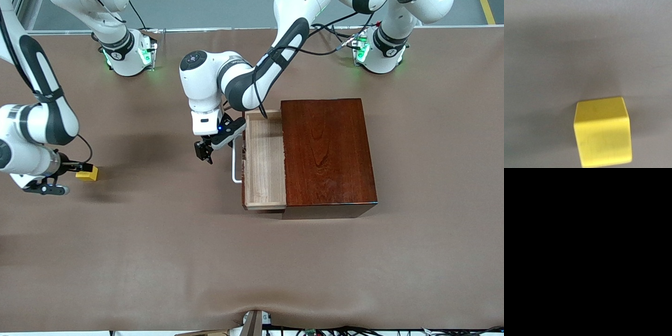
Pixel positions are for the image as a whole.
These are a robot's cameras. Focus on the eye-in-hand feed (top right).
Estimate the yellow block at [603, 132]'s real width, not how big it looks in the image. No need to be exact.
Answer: Probably around 2 inches.
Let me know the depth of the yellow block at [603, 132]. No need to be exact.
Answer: Around 7 inches.
